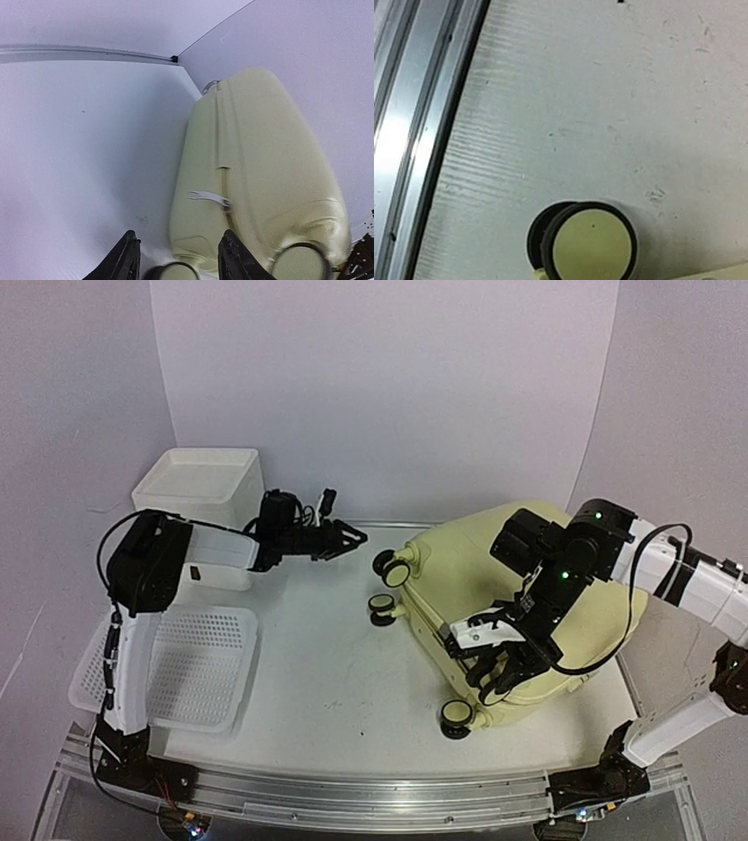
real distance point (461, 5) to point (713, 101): 7.2 inches
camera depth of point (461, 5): 11.0 inches
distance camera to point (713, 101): 11.4 inches
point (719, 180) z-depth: 11.3 inches
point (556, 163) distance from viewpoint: 11.1 inches
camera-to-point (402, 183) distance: 10.6 inches
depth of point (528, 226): 11.0 inches
